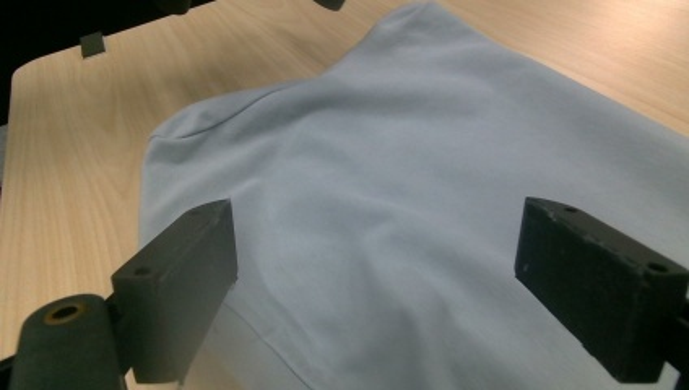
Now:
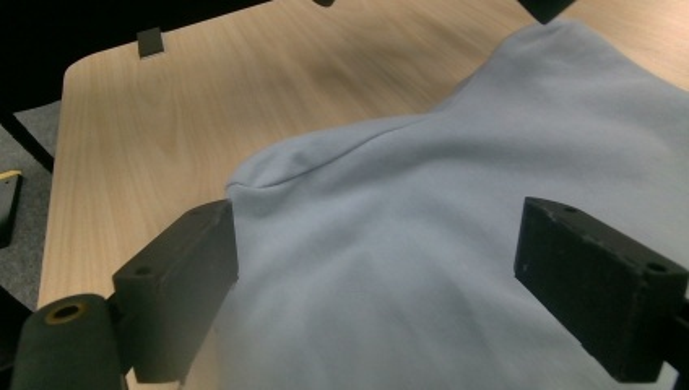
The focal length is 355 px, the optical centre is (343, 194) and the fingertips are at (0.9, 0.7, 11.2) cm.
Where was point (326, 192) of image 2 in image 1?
[232, 141]
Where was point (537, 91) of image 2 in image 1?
[402, 57]
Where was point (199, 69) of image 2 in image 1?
[136, 63]
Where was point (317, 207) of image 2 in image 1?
[223, 152]
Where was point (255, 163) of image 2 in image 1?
[172, 121]
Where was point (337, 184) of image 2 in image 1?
[239, 134]
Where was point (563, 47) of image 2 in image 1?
[421, 23]
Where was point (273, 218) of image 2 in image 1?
[188, 163]
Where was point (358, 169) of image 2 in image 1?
[254, 121]
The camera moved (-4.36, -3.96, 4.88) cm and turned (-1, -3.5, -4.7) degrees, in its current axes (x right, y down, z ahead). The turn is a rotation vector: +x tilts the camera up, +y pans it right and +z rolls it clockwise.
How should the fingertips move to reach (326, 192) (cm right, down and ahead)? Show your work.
In image 1: (232, 141)
Lens distortion: small
Without the rotation = (232, 141) rotated by (1, 3.5, 4.7) degrees = (260, 128)
Disparity in x = 260 − 326 = -66 px
Pixels from centre = 260 − 343 = -83 px
Depth = (focal length × move right − pixels from centre × move ahead) / disparity = (355 × (-4.36) − (-83) × 4.88) / (-66) = (-1547.8 − (-405.04)) / (-66) = -1142.76 / (-66) = 17.3 cm
Right of the camera = (x − centre x) × depth / focal length = (326 − 343) × 17.3 / 355 = -0.8 cm
Down from the camera = (y − centre y) × depth / focal length = (192 − 194) × 17.3 / 355 = -0.1 cm
From the fingertips = (right, down, depth) − fingertips = (-0.8, -0.1, 17.3) − (0.9, 0.7, 11.2) = (-1.7, -0.8, 6.1) cm
Between the fingers? no
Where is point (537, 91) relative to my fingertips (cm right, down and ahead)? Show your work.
In image 1: (402, 57)
Lens distortion: small
Without the rotation = (402, 57) rotated by (1, 3.5, 4.7) degrees = (437, 54)
Disparity in x = 437 − 537 = -100 px
Pixels from centre = 437 − 343 = 94 px
Depth = (focal length × move right − pixels from centre × move ahead) / disparity = (355 × (-4.36) − 94 × 4.88) / (-100) = (-1547.8 − 458.72) / (-100) = -2006.52 / (-100) = 20.1 cm
Right of the camera = (x − centre x) × depth / focal length = (537 − 343) × 20.1 / 355 = 11.0 cm
Down from the camera = (y − centre y) × depth / focal length = (91 − 194) × 20.1 / 355 = -5.8 cm
From the fingertips = (right, down, depth) − fingertips = (11.0, -5.8, 20.1) − (0.9, 0.7, 11.2) = (10.1, -6.5, 8.9) cm
Between the fingers? no
